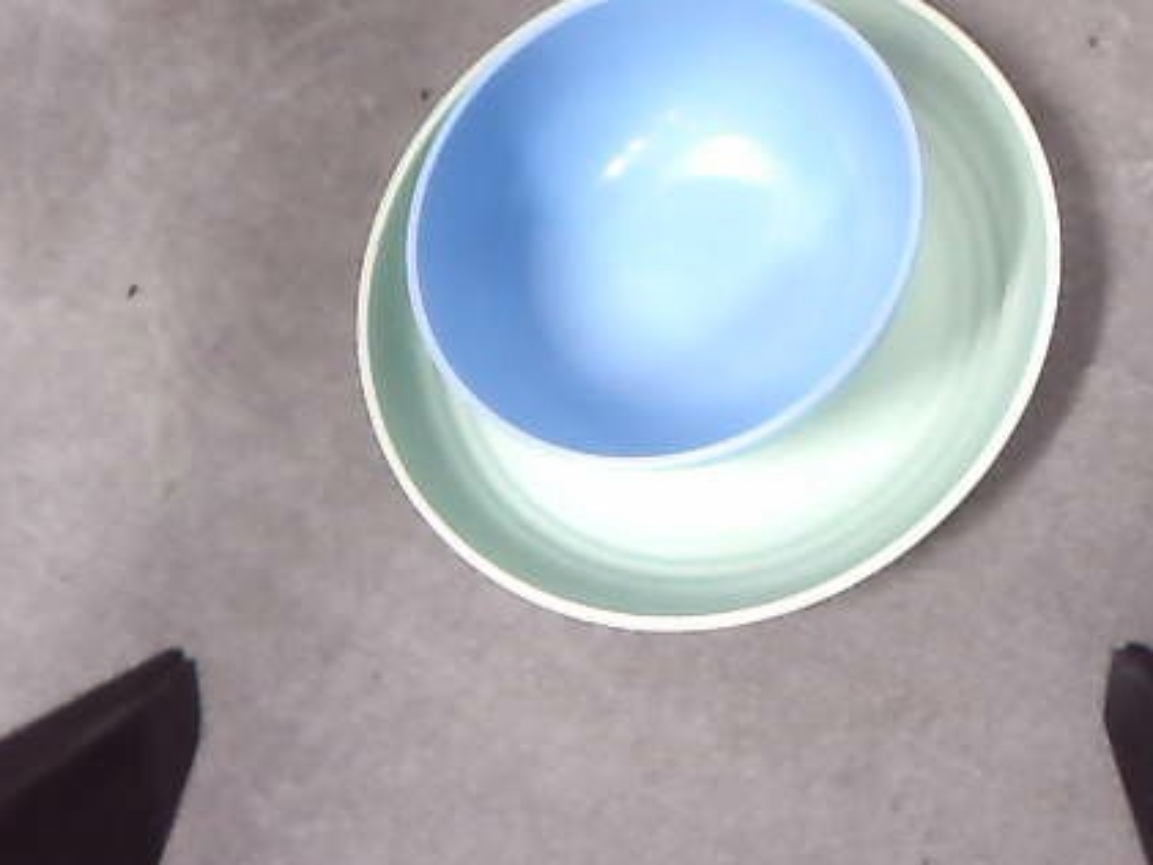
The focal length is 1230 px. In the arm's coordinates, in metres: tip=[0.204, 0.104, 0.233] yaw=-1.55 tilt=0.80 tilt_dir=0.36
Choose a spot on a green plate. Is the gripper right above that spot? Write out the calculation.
Green plate: at (650, 546)
Spot straight below the gripper: (923, 805)
Offset right in the image ≈ -0.070 m
Offset up in the image ≈ 0.068 m
Image right, in the arm's axes = (cos(yaw), sin(yaw)) = (cos(-1.55), sin(-1.55)) = (0.021, -1.000)
Image up, in the arm's axes = (-sin(yaw), cos(yaw)) = (1.000, 0.021)
Move = offset right · image right + offset up · image up = -0.070 · (0.021, -1.000) + 0.068 · (1.000, 0.021) = (0.067, 0.071) m
New position = tip + move = (0.204, 0.104) + (0.067, 0.071) = (0.271, 0.175) m
Length of the move = √(0.067² + 0.071²) = 0.098 m
Lined up (within 0.02 m)? 0.098 ≥ 0.02, so no
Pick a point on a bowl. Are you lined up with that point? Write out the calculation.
Bowl: at (669, 201)
Spot straight below the gripper: (923, 805)
Offset right in the image ≈ -0.063 m
Offset up in the image ≈ 0.175 m
Image right, in the arm's axes = (cos(yaw), sin(yaw)) = (cos(-1.55), sin(-1.55)) = (0.021, -1.000)
Image up, in the arm's axes = (-sin(yaw), cos(yaw)) = (1.000, 0.021)
Move = offset right · image right + offset up · image up = -0.063 · (0.021, -1.000) + 0.175 · (1.000, 0.021) = (0.174, 0.067) m
New position = tip + move = (0.204, 0.104) + (0.174, 0.067) = (0.378, 0.171) m
Length of the move = √(0.174² + 0.067²) = 0.186 m
Lined up (within 0.02 m)? 0.186 ≥ 0.02, so no
